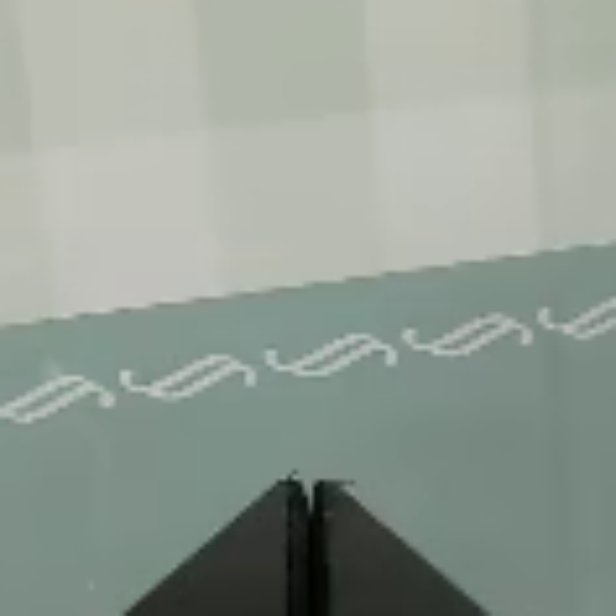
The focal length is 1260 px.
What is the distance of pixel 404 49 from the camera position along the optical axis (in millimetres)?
295

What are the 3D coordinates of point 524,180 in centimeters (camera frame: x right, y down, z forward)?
(5.3, -3.1, 30.5)

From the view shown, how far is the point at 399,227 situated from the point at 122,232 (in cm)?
6.6

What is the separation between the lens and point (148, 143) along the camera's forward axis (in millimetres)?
289

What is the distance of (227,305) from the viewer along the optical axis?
29.8 centimetres

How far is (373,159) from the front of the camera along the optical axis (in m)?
0.298

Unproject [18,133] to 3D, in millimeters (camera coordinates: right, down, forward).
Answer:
(-65, -39, 284)

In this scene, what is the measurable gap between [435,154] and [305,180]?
1.27 inches

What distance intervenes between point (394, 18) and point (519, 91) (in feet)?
0.116

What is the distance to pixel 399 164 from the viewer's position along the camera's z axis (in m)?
0.300

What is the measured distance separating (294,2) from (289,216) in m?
0.049

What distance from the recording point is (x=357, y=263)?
30.2cm

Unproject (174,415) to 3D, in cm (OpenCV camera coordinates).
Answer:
(-3.2, 2.6, 30.0)

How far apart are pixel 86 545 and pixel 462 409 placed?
98 millimetres

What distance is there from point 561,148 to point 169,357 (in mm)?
107

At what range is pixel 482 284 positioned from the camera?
0.308 meters

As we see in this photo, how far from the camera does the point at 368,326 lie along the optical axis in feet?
1.000

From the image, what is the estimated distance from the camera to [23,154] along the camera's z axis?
28.5 cm
